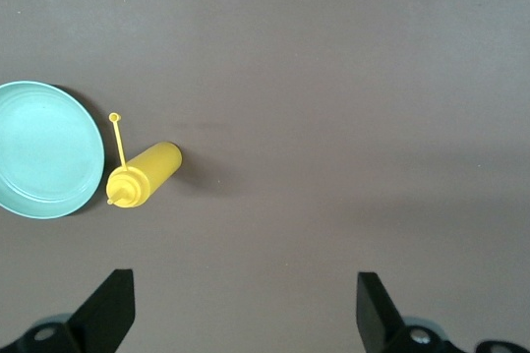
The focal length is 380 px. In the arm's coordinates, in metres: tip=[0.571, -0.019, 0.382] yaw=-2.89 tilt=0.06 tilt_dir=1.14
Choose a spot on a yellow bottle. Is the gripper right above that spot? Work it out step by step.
Yellow bottle: pixel (132, 183)
Spot straight below the gripper: (273, 140)
Offset right in the picture ≈ -0.147 m
Offset up in the picture ≈ -0.023 m
Picture right, in the arm's axes = (cos(yaw), sin(yaw)) = (cos(-2.89), sin(-2.89)) = (-0.969, -0.249)
Picture up, in the arm's axes = (-sin(yaw), cos(yaw)) = (0.249, -0.969)
Move = offset right × picture right + offset up × picture up = -0.147 × (-0.969, -0.249) + (-0.023) × (0.249, -0.969) = (0.137, 0.059) m
New position = tip + move = (0.571, -0.019) + (0.137, 0.059) = (0.708, 0.040) m
Length of the move = √(0.137² + 0.059²) = 0.149 m
Lined up (within 0.02 m)? 0.149 ≥ 0.02, so no
